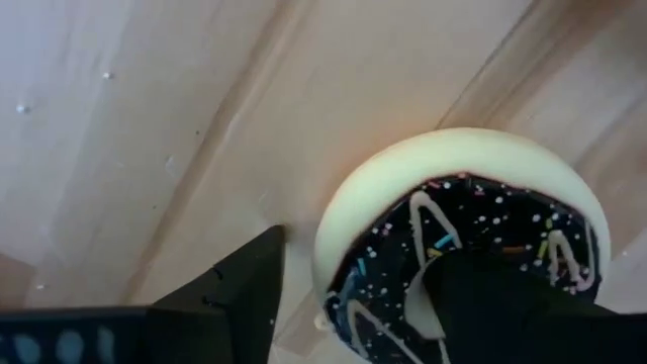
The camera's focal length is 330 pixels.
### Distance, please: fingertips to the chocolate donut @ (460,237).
Approx. 0.037 m.

